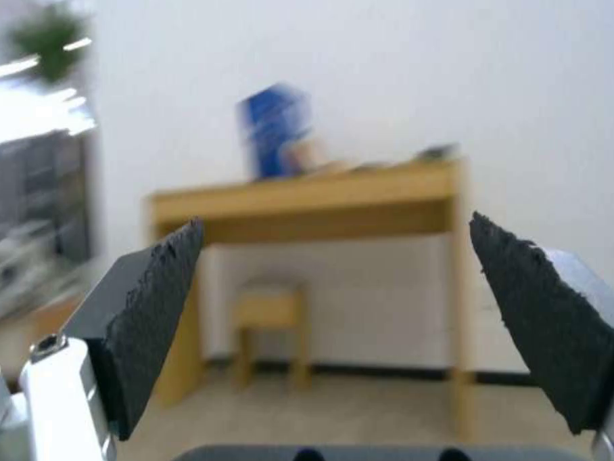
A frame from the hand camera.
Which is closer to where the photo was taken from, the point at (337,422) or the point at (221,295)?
Going with the point at (337,422).

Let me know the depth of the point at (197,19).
1.90 m, roughly.

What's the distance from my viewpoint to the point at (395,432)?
Depth: 1.32 m.

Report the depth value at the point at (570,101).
Around 1.47 m.

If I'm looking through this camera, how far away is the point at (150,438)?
1.44 m.

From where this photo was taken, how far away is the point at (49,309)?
The camera is 1.36 m from the point at (49,309).

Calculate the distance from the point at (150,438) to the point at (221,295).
0.73 m

